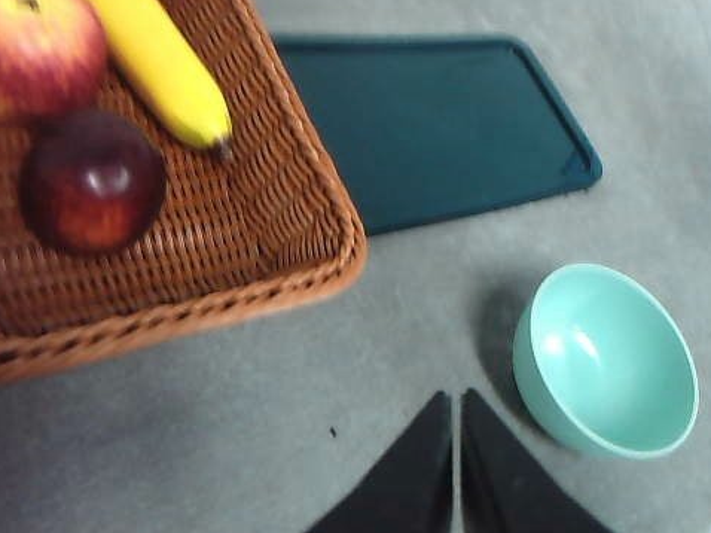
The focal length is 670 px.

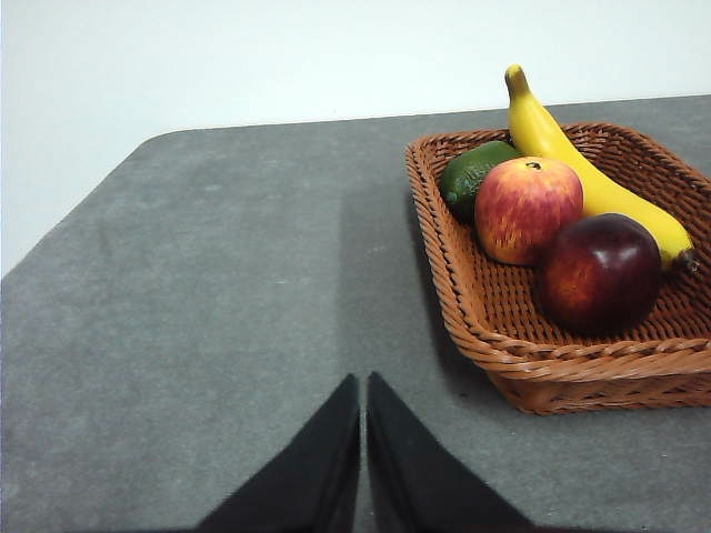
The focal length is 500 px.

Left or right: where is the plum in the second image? right
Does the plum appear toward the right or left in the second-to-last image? left
